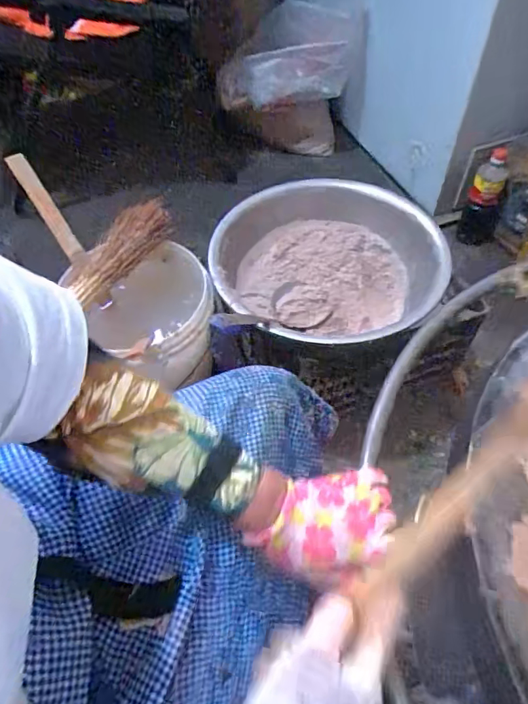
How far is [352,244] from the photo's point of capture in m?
1.00

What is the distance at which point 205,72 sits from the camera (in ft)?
5.26

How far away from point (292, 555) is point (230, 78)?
5.158 feet

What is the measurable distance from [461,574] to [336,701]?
155 millimetres

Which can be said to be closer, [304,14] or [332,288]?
[332,288]

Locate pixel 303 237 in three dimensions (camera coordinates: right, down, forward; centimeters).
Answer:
(7.9, -22.8, 99.2)

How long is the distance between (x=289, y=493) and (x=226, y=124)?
156.9 centimetres

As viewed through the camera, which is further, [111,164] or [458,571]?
[111,164]

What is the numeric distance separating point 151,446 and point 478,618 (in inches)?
11.33

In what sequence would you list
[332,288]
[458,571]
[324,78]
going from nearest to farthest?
[458,571]
[332,288]
[324,78]

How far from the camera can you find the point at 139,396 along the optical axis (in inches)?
15.90

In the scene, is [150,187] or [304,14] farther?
[150,187]

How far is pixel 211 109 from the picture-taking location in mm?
1684

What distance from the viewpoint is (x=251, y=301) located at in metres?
0.92

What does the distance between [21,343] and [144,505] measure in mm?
183

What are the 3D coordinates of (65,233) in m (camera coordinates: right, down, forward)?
(-0.354, -0.211, 0.887)

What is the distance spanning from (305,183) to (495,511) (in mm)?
762

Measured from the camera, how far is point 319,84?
5.163ft

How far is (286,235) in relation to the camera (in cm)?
99.5

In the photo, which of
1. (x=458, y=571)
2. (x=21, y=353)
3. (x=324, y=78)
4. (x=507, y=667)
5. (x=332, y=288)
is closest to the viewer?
(x=21, y=353)

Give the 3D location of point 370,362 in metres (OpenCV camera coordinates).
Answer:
(0.204, 0.019, 0.956)

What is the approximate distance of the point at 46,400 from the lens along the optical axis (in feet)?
1.10

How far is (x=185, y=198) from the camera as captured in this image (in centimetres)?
188.1
